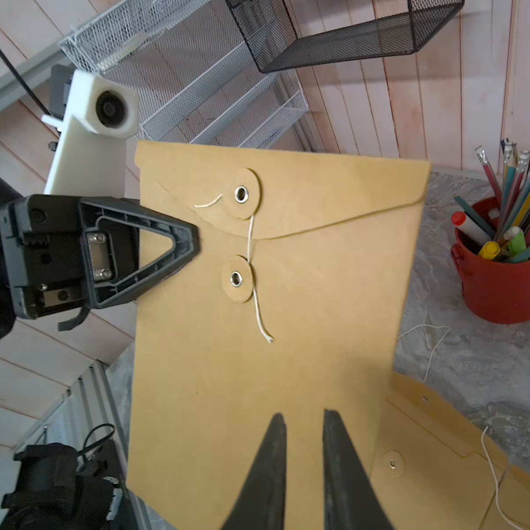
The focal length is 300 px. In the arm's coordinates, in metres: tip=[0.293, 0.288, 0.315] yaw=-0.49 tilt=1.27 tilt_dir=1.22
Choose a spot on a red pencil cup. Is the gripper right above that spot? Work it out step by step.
Red pencil cup: at (508, 268)
Spot straight below the gripper: (432, 526)
Gap right in the image ≈ 0.137 m
Gap up in the image ≈ 0.176 m
Image right, in the arm's axes = (cos(yaw), sin(yaw)) = (cos(-0.49), sin(-0.49)) = (0.882, -0.471)
Image up, in the arm's axes = (-sin(yaw), cos(yaw)) = (0.471, 0.882)
Move = gap right × image right + gap up × image up = 0.137 × (0.882, -0.471) + 0.176 × (0.471, 0.882) = (0.204, 0.091) m
Target = tip + move = (0.293, 0.288) + (0.204, 0.091) = (0.497, 0.379) m
Distance to move = √(0.204² + 0.091²) = 0.223 m
Lined up (within 0.02 m)? 0.223 ≥ 0.02, so no
